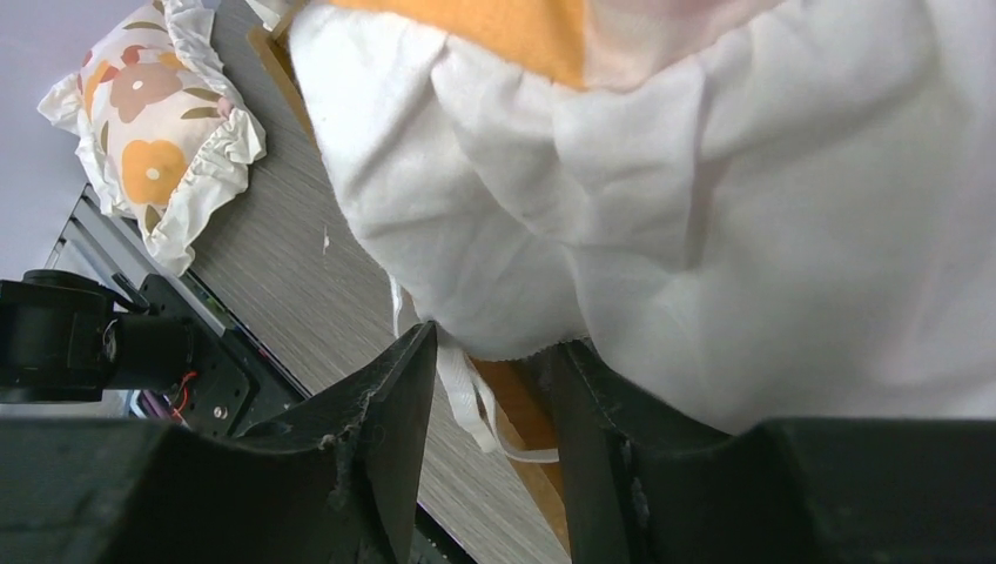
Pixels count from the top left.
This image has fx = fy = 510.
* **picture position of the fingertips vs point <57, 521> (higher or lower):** higher
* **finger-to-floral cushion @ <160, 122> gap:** 42cm
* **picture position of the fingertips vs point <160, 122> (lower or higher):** lower
